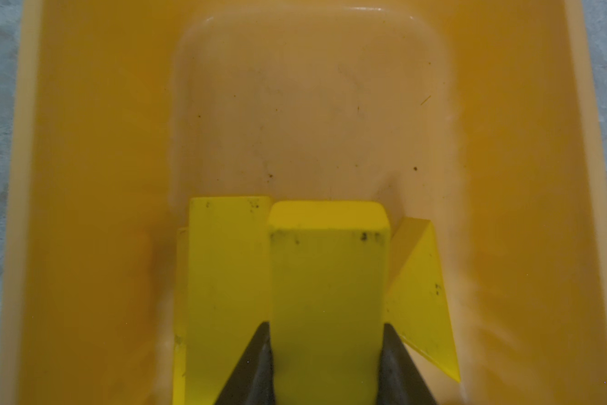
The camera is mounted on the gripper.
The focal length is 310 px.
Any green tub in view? No
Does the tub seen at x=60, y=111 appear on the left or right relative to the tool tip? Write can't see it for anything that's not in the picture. Left
